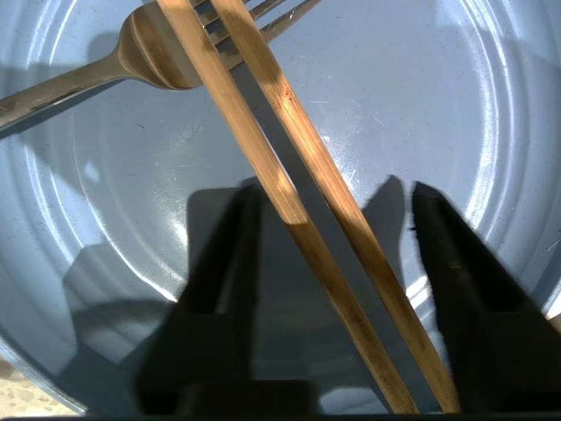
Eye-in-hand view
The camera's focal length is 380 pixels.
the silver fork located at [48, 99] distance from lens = 11.8 cm.
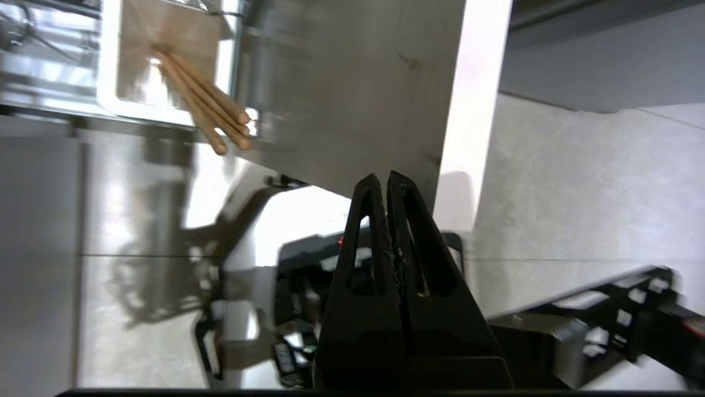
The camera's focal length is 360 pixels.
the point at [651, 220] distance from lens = 145.2 cm.
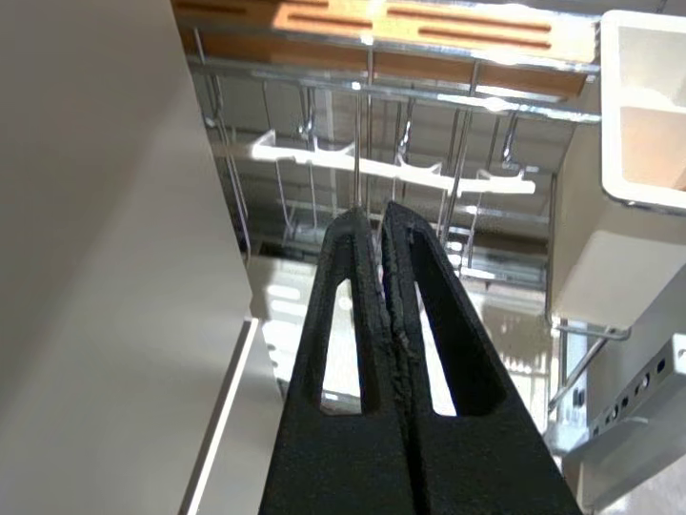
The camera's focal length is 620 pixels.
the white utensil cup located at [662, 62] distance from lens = 40.9 cm.
